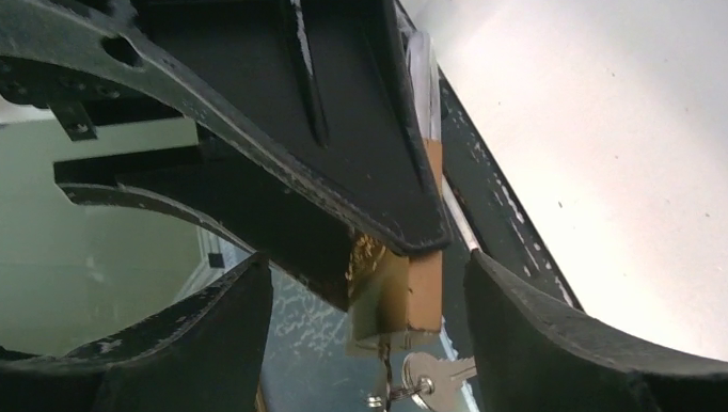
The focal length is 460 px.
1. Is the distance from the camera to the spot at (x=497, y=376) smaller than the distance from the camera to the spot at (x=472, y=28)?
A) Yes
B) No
A) Yes
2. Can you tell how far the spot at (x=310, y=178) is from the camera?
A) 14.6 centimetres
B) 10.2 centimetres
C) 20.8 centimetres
B) 10.2 centimetres
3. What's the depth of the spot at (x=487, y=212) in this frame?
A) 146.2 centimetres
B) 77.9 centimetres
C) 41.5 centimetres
C) 41.5 centimetres
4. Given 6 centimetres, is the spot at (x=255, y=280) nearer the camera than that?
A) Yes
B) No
B) No
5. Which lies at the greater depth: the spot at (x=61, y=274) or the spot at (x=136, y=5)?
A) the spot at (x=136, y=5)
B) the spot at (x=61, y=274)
B) the spot at (x=61, y=274)
